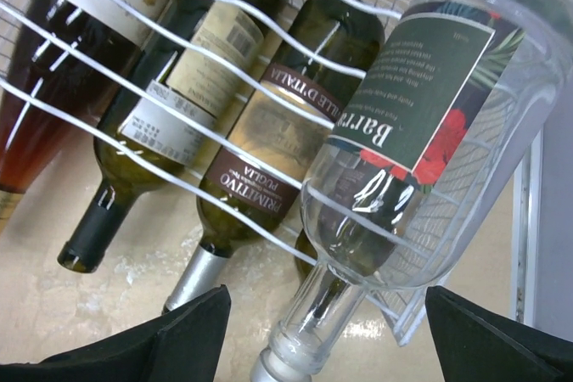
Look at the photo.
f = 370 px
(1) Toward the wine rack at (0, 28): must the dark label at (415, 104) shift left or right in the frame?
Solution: left
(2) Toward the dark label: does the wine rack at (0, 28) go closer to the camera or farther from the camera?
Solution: closer
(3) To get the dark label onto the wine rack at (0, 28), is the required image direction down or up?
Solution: up
